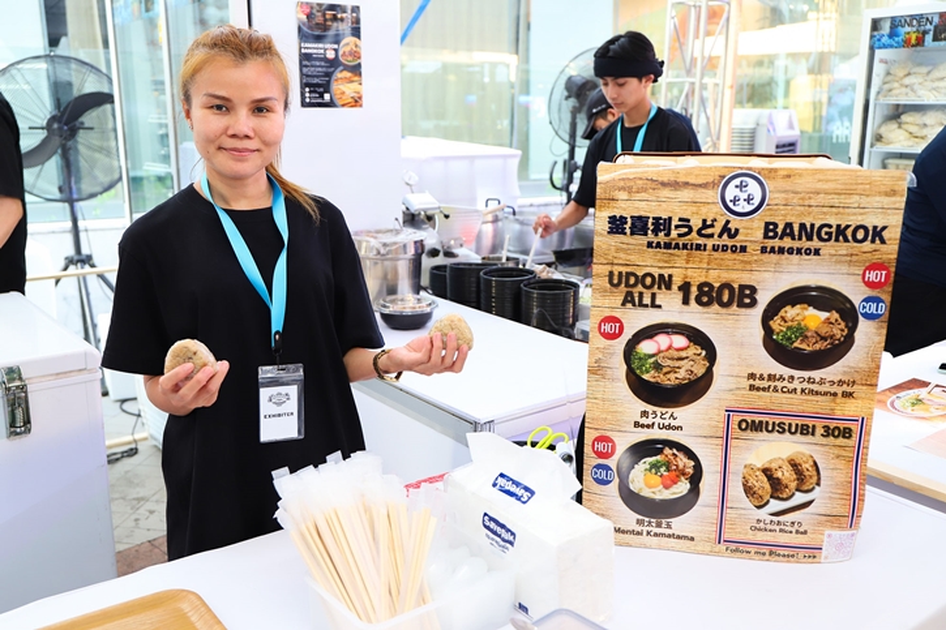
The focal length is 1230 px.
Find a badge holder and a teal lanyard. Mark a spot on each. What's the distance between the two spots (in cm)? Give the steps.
Badge holder: at (281, 403), depth ≈ 243.8 cm
Teal lanyard: at (251, 262), depth ≈ 239.9 cm
Offset in the image plane ≈ 28.2 cm
Depth offset = 243.8 - 239.9 = 3.9 cm
Distance = √(offset in the image plane² + depth offset²) = √(28.2² + 3.9²) = 28.5 cm
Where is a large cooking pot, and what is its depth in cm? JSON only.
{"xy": [390, 261], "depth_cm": 370.4}
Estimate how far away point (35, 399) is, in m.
2.81
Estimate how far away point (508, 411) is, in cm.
284.5
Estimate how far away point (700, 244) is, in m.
1.99
